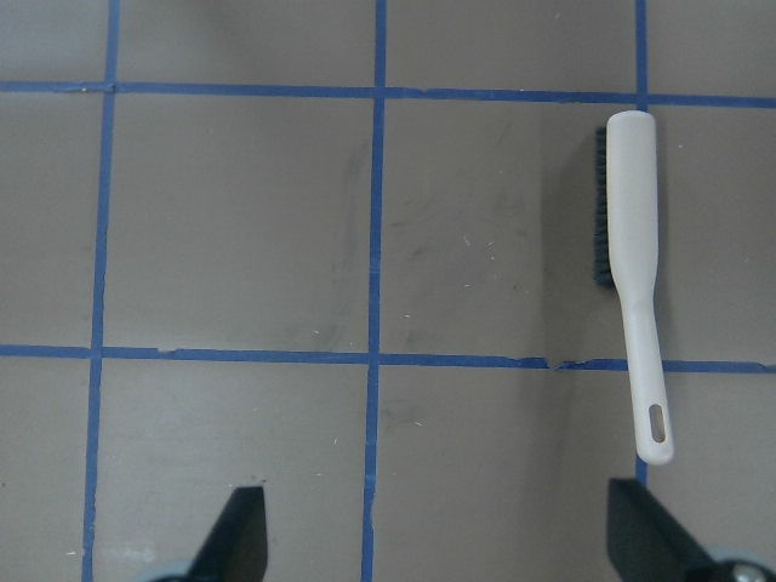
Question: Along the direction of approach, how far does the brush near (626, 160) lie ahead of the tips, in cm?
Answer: 30.3 cm

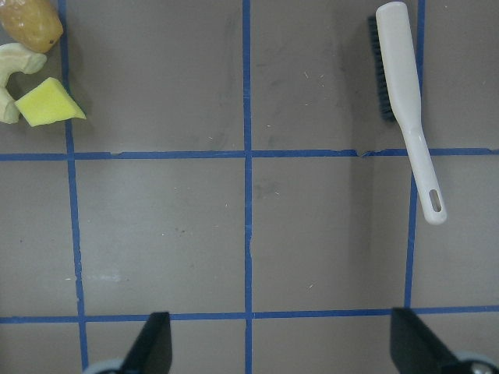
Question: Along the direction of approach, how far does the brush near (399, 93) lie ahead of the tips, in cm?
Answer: 30.6 cm

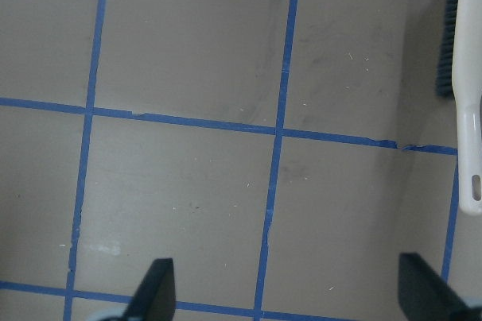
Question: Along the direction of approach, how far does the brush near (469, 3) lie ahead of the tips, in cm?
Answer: 28.2 cm

